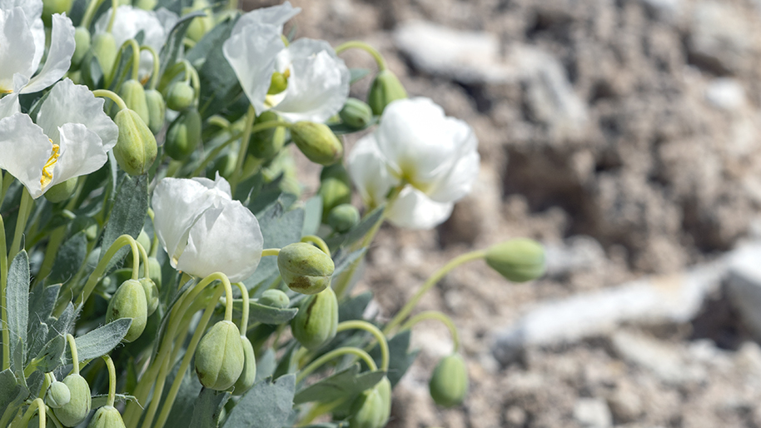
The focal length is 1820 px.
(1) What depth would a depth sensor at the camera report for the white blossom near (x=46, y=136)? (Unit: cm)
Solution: 37.5cm, roughly.
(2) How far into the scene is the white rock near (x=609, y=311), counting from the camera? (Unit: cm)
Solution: The depth is 57.9cm.
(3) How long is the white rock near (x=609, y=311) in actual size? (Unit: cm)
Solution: Somewhere around 7.4cm.
